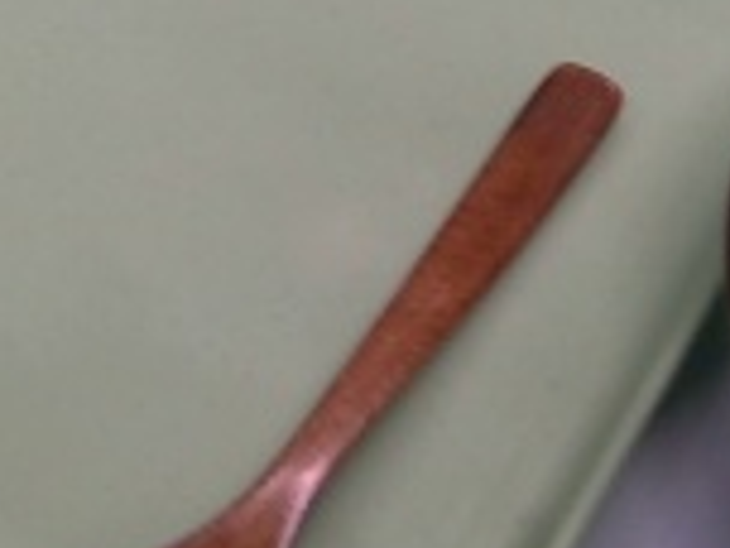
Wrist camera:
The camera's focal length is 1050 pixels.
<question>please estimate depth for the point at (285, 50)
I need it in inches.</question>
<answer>8.6in</answer>
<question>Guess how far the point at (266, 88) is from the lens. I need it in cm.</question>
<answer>21.3cm</answer>
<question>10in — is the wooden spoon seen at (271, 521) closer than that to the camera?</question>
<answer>yes</answer>
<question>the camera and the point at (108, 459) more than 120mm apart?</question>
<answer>yes</answer>
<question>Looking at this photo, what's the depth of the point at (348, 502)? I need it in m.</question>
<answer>0.167m</answer>
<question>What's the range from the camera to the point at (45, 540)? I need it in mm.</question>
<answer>164mm</answer>
